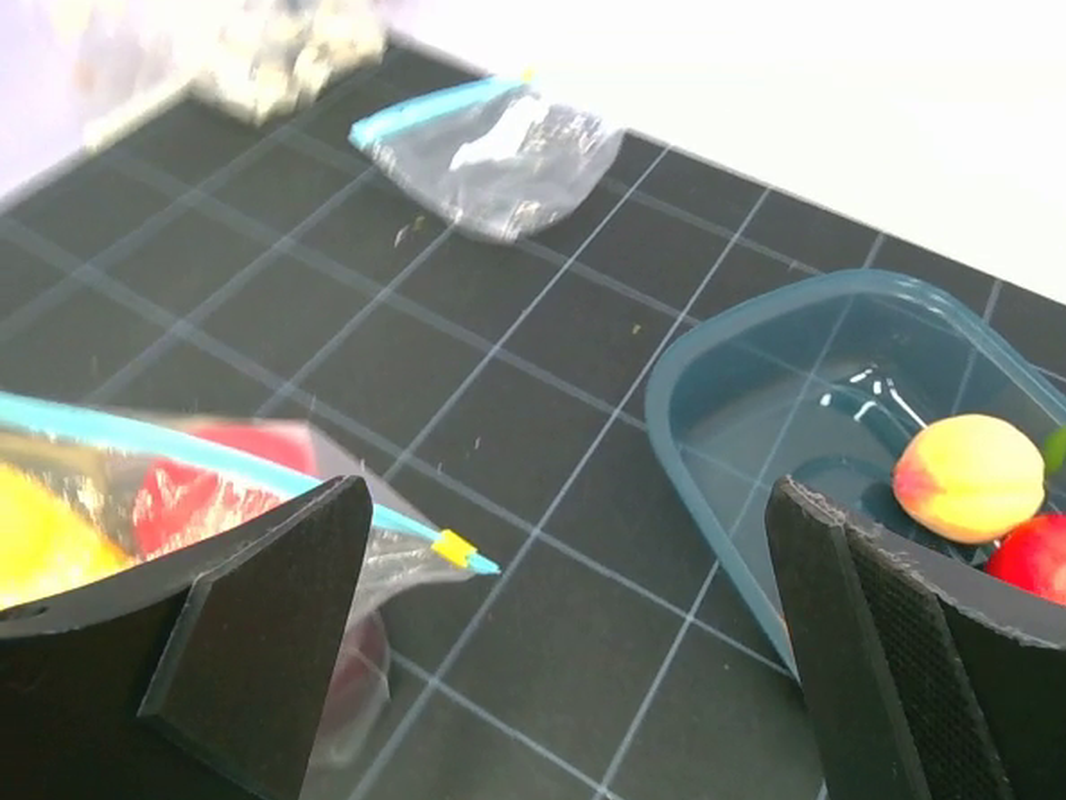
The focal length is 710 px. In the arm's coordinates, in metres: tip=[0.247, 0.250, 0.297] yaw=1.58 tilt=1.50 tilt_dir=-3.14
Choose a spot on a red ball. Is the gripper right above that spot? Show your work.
Red ball: at (1059, 556)
Spot straight below the gripper: (557, 754)
Offset right in the image ≈ 0.276 m
Offset up in the image ≈ 0.089 m
Image right, in the arm's axes = (cos(yaw), sin(yaw)) = (cos(1.58), sin(1.58)) = (-0.009, 1.000)
Image up, in the arm's axes = (-sin(yaw), cos(yaw)) = (-1.000, -0.009)
Move = offset right × image right + offset up × image up = 0.276 × (-0.009, 1.000) + 0.089 × (-1.000, -0.009) = (-0.091, 0.275) m
New position = tip + move = (0.247, 0.250) + (-0.091, 0.275) = (0.156, 0.525) m
Distance to move = √((-0.091)² + 0.275²) = 0.290 m
Lined up (within 0.02 m)? 0.290 ≥ 0.02, so no
